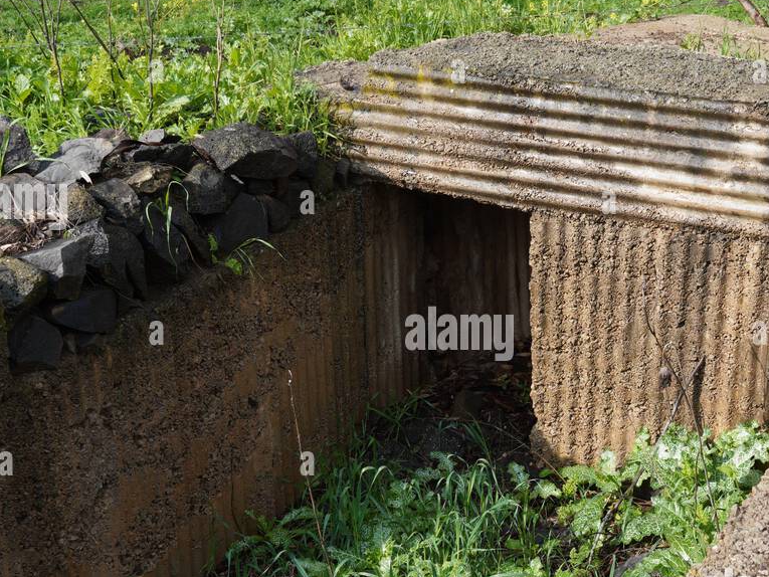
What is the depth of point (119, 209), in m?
4.379
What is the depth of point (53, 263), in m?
3.967
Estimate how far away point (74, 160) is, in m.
4.543
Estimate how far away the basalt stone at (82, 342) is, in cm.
415.2
